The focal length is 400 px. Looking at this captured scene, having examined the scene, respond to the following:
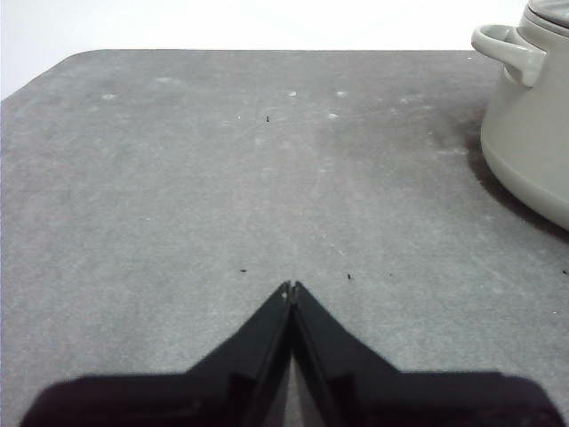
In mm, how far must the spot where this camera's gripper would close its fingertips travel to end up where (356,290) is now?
133

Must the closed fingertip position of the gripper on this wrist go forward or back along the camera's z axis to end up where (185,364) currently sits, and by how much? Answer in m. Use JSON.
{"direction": "forward", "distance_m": 0.083}

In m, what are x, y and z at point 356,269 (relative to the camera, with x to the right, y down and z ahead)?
(0.044, 0.038, 0.271)

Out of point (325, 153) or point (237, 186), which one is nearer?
point (237, 186)

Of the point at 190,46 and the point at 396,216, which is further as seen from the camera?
the point at 190,46

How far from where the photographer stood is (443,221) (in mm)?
314

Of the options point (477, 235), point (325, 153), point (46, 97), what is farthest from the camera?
point (46, 97)

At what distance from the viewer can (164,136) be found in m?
0.421

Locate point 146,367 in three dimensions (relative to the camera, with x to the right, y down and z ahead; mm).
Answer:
(-76, 81, 214)

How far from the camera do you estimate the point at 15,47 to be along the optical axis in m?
0.675

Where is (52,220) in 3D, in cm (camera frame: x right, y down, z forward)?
(-18.2, 0.5, 31.0)

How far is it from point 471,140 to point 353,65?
0.854 ft

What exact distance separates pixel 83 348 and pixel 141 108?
0.332 metres

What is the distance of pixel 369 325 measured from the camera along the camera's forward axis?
23.6 cm

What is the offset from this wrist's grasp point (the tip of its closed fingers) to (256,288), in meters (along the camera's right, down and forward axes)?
(-0.022, 0.021, 0.125)

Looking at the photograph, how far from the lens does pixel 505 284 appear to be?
0.262 meters

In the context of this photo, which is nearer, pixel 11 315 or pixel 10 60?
pixel 11 315

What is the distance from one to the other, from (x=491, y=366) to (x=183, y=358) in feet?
0.539

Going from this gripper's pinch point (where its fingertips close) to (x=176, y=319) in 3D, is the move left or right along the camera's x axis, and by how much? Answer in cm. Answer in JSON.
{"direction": "left", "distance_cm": 6.7}

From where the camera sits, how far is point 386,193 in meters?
0.342

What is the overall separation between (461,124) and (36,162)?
434 millimetres

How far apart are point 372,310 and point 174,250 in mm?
141

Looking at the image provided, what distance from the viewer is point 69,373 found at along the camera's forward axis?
0.211 meters

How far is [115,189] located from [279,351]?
29.0 centimetres

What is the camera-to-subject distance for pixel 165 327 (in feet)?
0.767

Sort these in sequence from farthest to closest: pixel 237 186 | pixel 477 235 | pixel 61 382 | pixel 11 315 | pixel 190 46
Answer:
pixel 190 46
pixel 237 186
pixel 477 235
pixel 11 315
pixel 61 382

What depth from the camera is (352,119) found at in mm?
459
